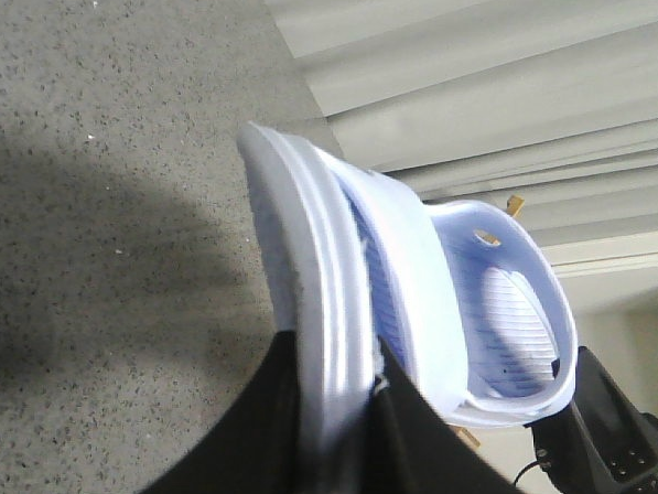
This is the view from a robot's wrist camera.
viewer distance to the blue slippers at <418, 277> = 6 in
the spot at <332, 293> depth estimate = 4 in
further back: the spot at <72, 422> or the spot at <297, 190> = The spot at <72, 422>
camera range to the spot at <461, 289> = 10 in
